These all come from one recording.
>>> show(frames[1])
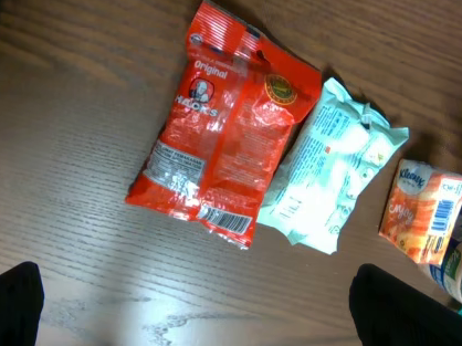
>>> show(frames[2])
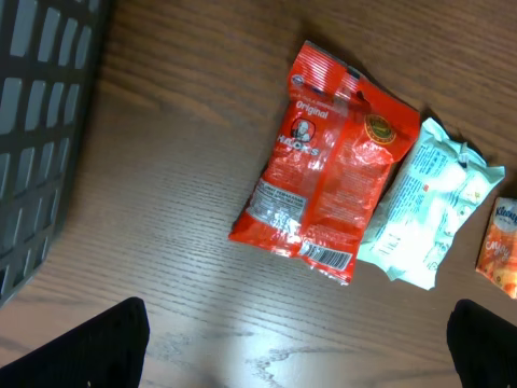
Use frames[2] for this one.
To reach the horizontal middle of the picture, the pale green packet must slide left.
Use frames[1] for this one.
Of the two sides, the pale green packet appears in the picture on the right.
